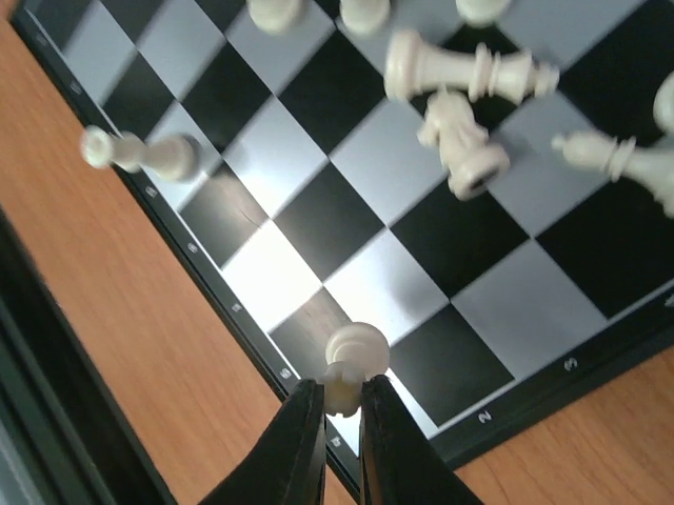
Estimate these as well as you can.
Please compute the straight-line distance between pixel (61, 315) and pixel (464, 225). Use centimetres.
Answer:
About 23.1 cm, straight-line.
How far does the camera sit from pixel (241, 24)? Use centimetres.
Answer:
15.1 cm or so.
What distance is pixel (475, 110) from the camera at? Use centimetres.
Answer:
About 12.5 cm.
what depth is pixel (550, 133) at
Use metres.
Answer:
Roughly 0.118 m from the viewpoint.
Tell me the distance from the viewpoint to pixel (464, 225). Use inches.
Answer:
Maybe 5.1 in.
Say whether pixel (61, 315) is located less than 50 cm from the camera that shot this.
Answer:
yes
